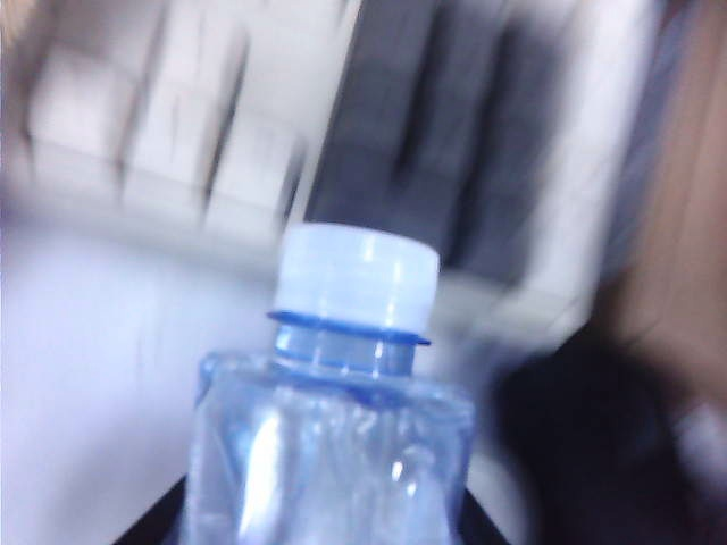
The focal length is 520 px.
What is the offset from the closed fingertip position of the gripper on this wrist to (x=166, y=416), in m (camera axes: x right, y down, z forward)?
(-0.050, 0.005, 0.053)

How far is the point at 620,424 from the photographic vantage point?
6.45 inches

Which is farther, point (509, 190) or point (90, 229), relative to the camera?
point (509, 190)

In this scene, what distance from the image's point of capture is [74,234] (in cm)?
12.4

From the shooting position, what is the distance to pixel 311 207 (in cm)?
13.7

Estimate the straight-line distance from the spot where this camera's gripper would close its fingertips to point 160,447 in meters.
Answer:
0.073

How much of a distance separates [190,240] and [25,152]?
0.134ft

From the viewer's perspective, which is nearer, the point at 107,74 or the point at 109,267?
the point at 107,74

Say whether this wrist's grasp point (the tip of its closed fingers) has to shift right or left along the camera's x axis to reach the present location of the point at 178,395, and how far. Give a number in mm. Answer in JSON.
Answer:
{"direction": "left", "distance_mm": 47}

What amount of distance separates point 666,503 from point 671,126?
0.460 ft

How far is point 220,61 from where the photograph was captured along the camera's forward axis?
13.2 centimetres

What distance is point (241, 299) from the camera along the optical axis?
0.162m

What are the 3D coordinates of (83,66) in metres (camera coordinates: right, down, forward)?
(-0.068, -0.048, 0.122)

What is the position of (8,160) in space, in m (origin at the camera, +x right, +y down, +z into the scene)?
(-0.082, -0.025, 0.118)

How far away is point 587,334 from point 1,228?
0.187 m

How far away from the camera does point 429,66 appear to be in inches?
5.71

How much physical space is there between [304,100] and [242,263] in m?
0.046

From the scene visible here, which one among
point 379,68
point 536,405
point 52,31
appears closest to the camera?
point 52,31

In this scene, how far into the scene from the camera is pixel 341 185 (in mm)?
138

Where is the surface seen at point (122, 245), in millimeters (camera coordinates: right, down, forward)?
(-60, -6, 126)

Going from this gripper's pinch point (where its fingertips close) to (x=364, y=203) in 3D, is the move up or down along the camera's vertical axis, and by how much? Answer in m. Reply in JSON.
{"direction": "up", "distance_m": 0.055}

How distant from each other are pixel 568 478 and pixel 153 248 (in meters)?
0.133

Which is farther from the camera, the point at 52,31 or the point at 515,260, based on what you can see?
the point at 515,260

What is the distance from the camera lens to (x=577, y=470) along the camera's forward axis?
0.506 feet

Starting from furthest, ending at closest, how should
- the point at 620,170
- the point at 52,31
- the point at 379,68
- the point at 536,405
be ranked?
the point at 620,170
the point at 536,405
the point at 379,68
the point at 52,31

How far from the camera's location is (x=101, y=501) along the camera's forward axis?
0.140 meters

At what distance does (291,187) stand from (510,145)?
0.065 metres
